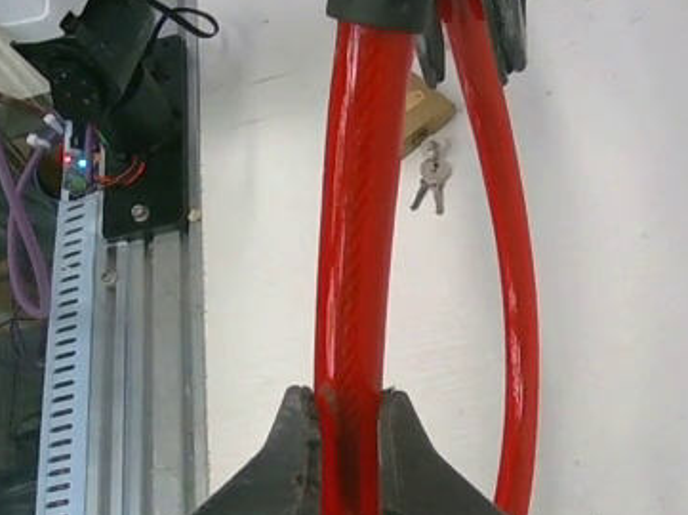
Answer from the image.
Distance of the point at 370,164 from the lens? 122 millimeters.
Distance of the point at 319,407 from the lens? 129 millimeters.
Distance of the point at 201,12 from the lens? 654 millimeters.
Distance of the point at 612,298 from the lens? 460 millimeters.
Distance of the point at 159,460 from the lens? 491 millimeters.
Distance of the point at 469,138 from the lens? 546 millimeters.
